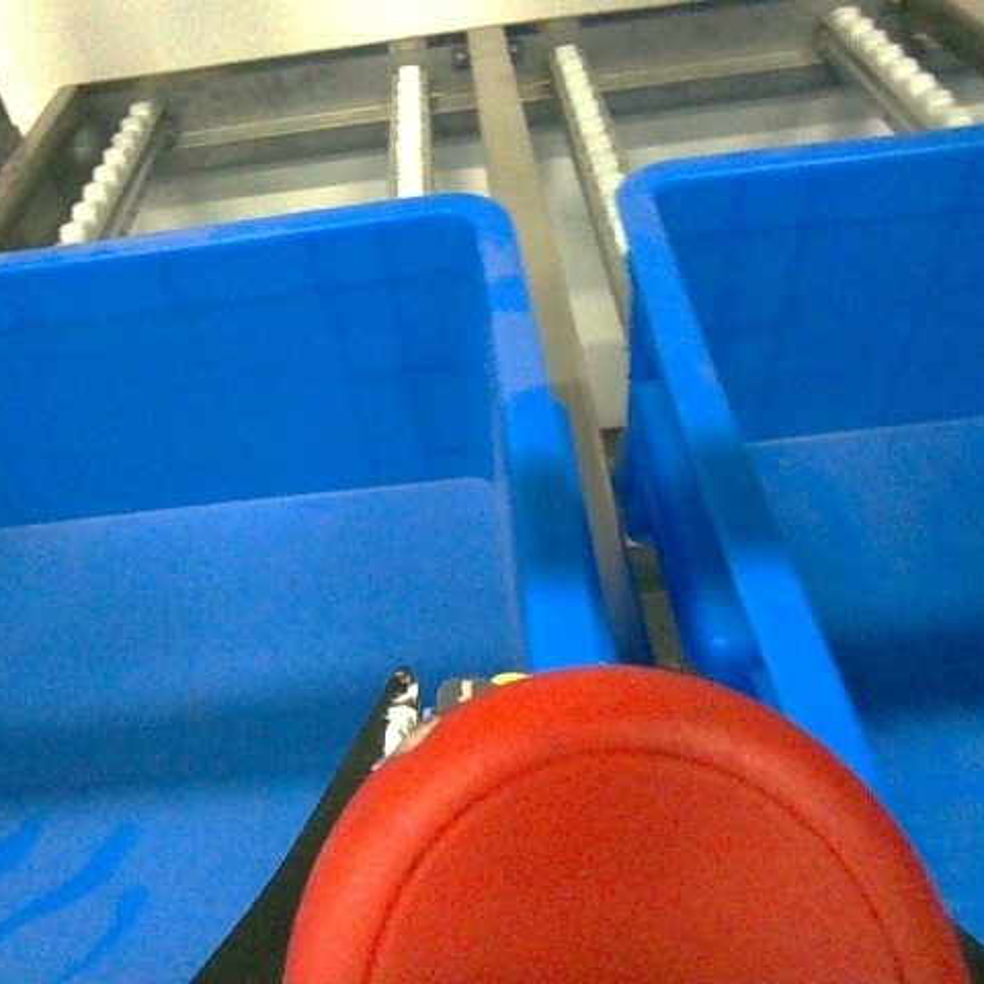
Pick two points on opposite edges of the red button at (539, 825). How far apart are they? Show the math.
True span ~ 4.8 cm
Opposite edges: (335, 825), (896, 825)
Span in the image = 896 - 335 = 561 px
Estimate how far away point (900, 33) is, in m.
0.853
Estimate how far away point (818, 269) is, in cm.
35.2
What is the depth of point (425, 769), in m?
0.071
